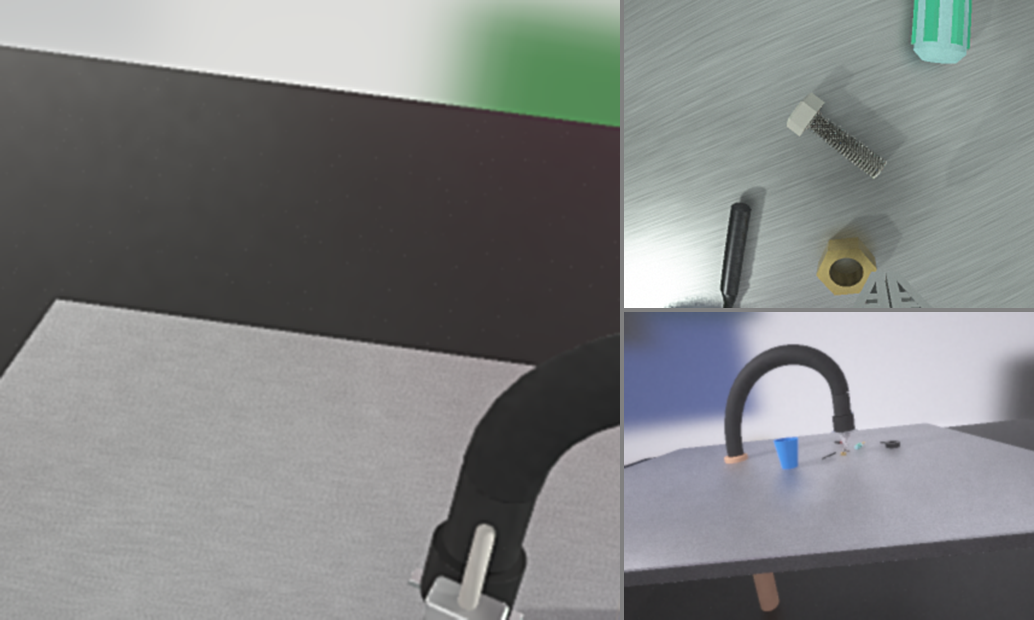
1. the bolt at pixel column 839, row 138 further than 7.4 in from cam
no
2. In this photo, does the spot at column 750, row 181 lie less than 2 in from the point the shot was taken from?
no
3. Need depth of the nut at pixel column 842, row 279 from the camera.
5.1 in
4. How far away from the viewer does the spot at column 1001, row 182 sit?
4.9 in
